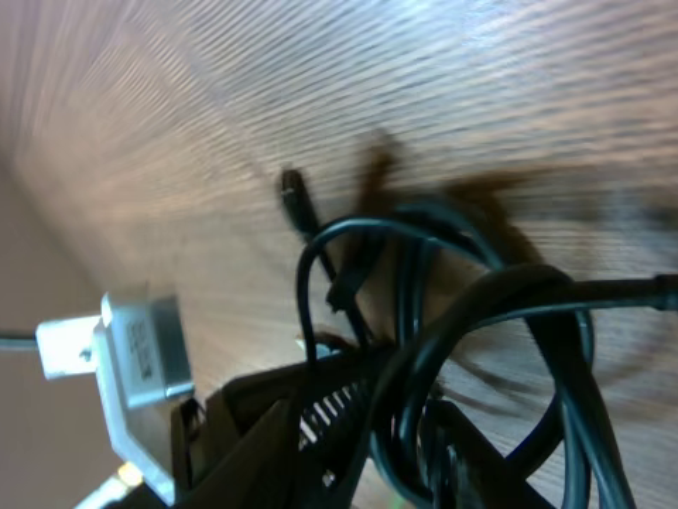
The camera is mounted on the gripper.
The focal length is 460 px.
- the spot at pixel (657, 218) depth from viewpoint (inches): 4.1
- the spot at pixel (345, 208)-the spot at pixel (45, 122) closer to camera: spot at pixel (345, 208)
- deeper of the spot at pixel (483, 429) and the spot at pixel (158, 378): spot at pixel (483, 429)
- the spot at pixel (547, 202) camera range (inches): 4.8
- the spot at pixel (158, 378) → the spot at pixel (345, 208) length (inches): 3.6
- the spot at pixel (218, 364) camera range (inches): 19.0
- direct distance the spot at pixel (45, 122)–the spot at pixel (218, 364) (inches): 10.7
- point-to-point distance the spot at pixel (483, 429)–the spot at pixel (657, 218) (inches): 5.4
